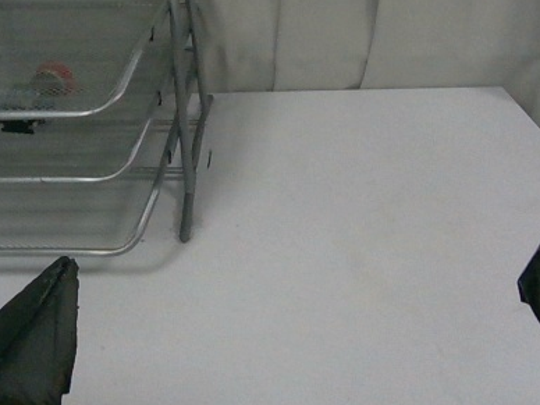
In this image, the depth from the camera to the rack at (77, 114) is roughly 36.9 centimetres.
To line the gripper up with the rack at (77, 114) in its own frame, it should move 11.5 centimetres left and 10.3 centimetres down.
